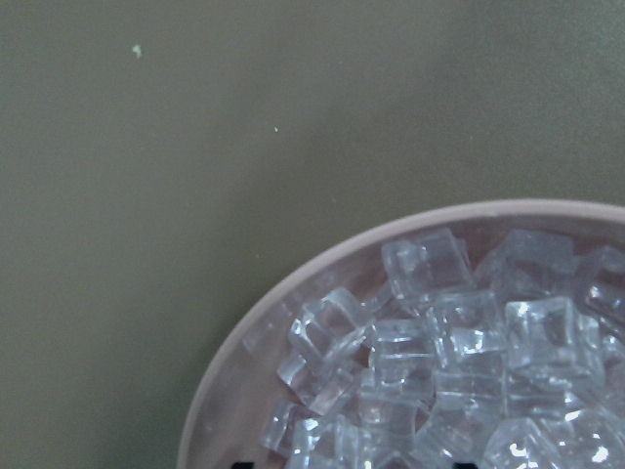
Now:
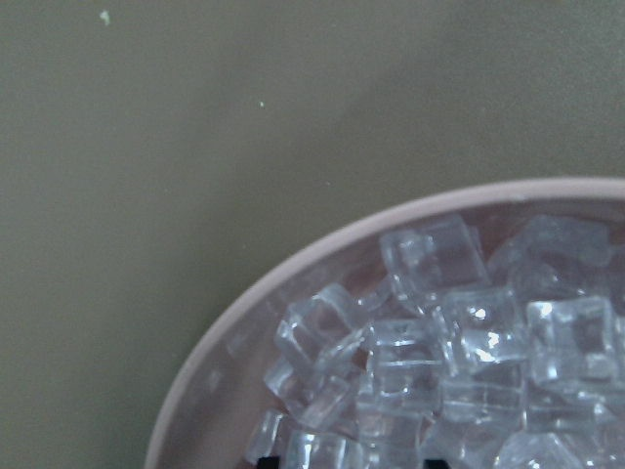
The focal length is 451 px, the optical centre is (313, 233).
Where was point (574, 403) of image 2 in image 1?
[547, 389]
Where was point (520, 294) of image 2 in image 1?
[500, 296]
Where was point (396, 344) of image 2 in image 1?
[395, 340]
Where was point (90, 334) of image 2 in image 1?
[112, 335]
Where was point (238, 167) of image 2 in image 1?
[254, 184]
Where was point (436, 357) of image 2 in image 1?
[429, 351]
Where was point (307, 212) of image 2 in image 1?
[314, 225]
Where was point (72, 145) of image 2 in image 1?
[102, 162]
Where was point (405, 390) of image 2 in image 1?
[402, 380]
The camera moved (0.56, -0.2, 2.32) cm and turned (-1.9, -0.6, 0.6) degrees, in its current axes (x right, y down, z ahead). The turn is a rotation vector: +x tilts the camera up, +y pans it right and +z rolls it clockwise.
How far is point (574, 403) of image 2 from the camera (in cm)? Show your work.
Match in image 1: (547, 389)
Lens distortion: small
Without the rotation = (547, 389) rotated by (1.9, 0.6, -0.6) degrees = (552, 371)
Disparity in y = 371 - 403 = -32 px
Pixels from centre = 371 - 233 = 138 px
Depth = (focal length * move down - pixels from centre * move ahead) / disparity = (451 * (-0.2) - 138 * 2.32) / (-32) = (-90.2 - 320.16) / (-32) = -410.36 / (-32) = 12.8 cm
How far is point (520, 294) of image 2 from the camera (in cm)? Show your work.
Match in image 1: (500, 296)
Lens distortion: small
Without the rotation = (500, 296) rotated by (1.9, 0.6, -0.6) degrees = (505, 279)
Disparity in x = 505 - 520 = -15 px
Pixels from centre = 505 - 313 = 192 px
Depth = (focal length * move right - pixels from centre * move ahead) / disparity = (451 * 0.56 - 192 * 2.32) / (-15) = (252.56 - 445.44) / (-15) = -192.88 / (-15) = 12.9 cm
